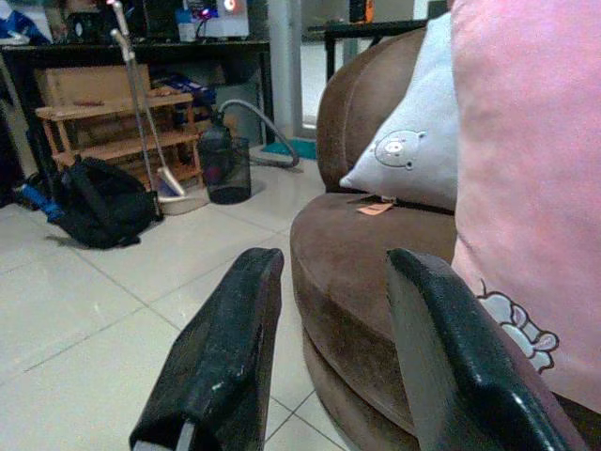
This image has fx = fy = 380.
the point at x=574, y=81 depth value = 26cm
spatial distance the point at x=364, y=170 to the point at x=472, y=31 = 35cm
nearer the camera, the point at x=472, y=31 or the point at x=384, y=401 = the point at x=472, y=31
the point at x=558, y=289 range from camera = 28cm
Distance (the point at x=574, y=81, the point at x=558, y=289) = 15cm
